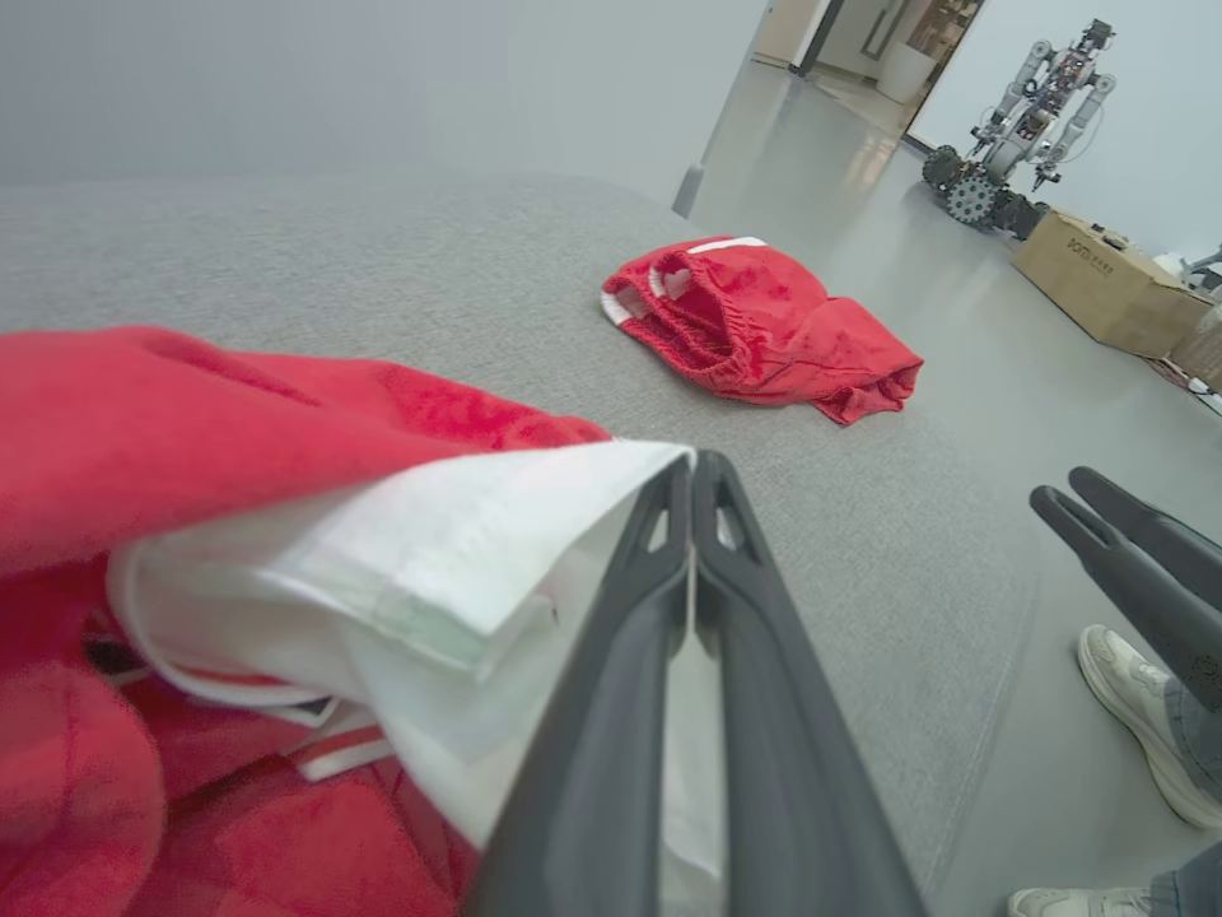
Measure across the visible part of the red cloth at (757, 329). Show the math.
True size ≈ 18.3 cm
Endpoints: (642, 257), (885, 409)
Apparent size = √((885 - 642)² + (409 - 257)²) = 287 px
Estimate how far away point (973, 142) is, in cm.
311.4
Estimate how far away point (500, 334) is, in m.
0.296
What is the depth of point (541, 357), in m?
0.296
